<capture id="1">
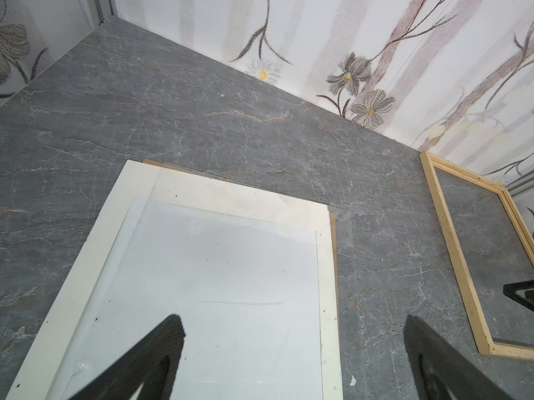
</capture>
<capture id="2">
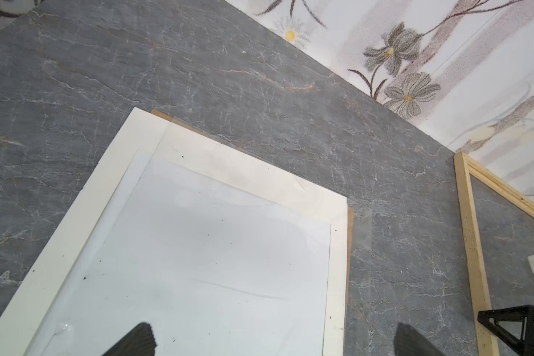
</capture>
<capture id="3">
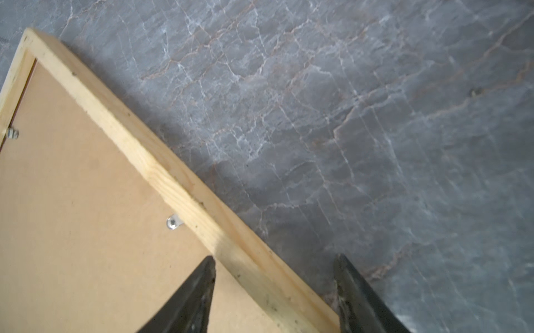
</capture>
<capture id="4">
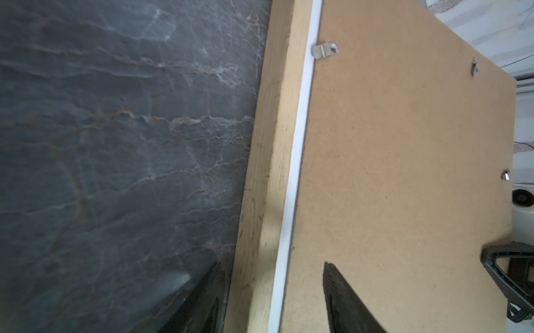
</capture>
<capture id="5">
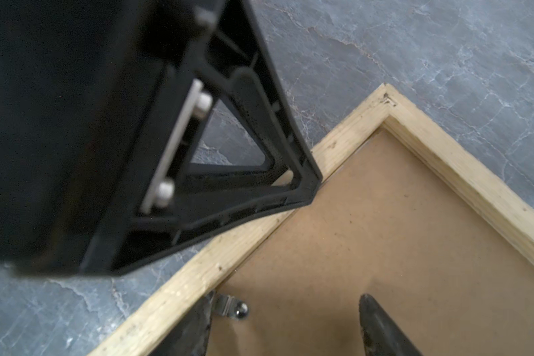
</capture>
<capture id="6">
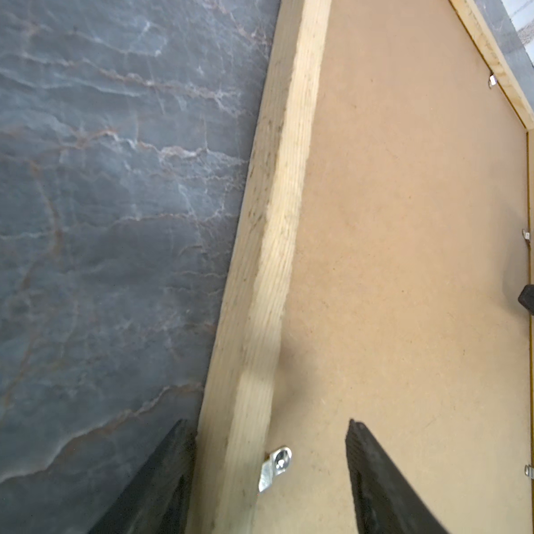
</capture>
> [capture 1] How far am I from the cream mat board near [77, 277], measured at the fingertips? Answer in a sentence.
The distance separating the cream mat board near [77, 277] from the fingertips is 10.1 inches.
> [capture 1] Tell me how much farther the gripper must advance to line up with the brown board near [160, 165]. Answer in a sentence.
In the gripper's forward direction, the gap from the tips to the brown board near [160, 165] measures 9.5 inches.
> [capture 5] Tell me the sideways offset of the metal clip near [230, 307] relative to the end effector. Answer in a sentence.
Centering the tool tip on the metal clip near [230, 307] calls for a sideways translation of 0.9 inches left.
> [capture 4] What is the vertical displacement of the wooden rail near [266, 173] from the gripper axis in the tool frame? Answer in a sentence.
For the arm to point straight at the wooden rail near [266, 173], its up/down shift in the gripper's own frame is 1.7 inches up.
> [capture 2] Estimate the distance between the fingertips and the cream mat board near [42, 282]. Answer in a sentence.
Measured from the fingertips, the cream mat board near [42, 282] is 8.4 inches away.
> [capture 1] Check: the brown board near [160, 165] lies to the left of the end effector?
Yes
